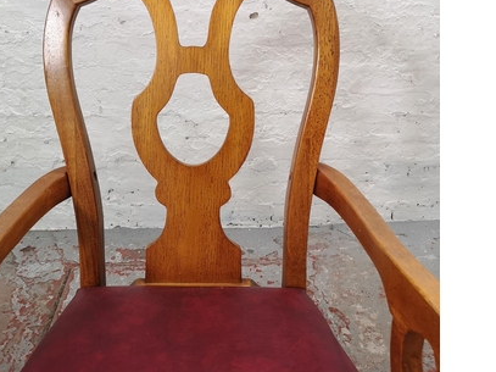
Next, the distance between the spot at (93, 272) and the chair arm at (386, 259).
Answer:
475 millimeters
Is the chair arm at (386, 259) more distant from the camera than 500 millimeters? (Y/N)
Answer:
Y
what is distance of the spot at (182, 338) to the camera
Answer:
897 millimeters
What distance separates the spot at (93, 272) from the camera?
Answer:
1045 millimeters
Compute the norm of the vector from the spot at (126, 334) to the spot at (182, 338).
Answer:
76 millimeters
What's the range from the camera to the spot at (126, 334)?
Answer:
902 millimeters
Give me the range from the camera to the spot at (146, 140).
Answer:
1058 millimeters
